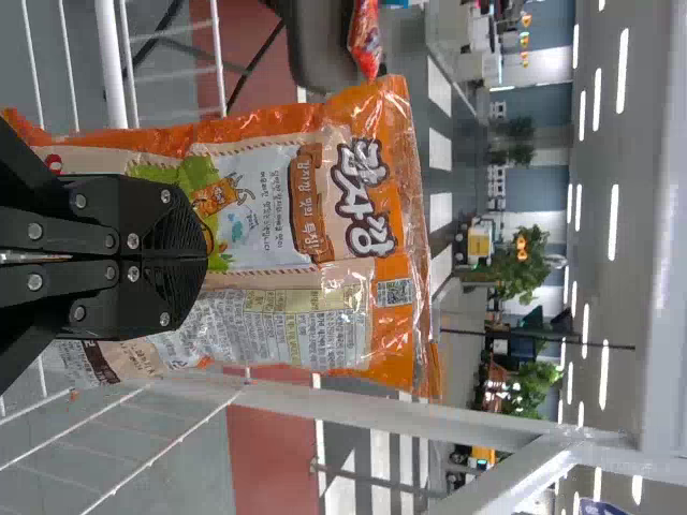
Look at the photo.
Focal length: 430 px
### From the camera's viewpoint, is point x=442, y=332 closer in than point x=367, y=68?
No.

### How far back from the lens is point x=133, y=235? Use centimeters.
Approximately 13.1 centimetres.

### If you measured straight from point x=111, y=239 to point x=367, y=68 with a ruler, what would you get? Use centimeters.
Approximately 121.3 centimetres.

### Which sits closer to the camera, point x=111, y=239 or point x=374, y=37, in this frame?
Point x=111, y=239.

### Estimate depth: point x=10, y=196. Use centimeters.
Approximately 10.7 centimetres.

